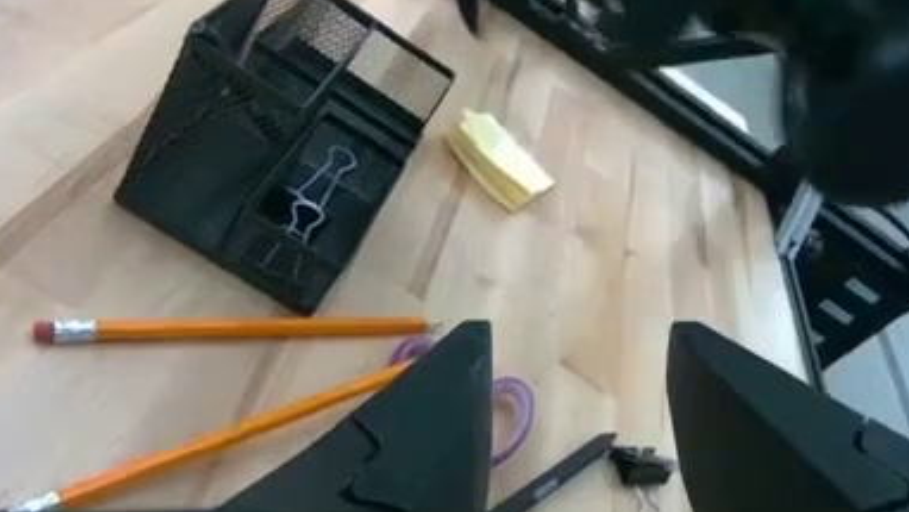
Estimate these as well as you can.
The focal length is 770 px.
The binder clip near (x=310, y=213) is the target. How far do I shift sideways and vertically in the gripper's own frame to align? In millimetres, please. 107 millimetres to the left; 66 millimetres down
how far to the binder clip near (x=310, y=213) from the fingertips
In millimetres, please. around 277 millimetres
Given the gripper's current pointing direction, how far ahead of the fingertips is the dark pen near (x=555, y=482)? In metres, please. around 0.182 metres
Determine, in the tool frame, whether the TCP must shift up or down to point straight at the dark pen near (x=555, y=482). down
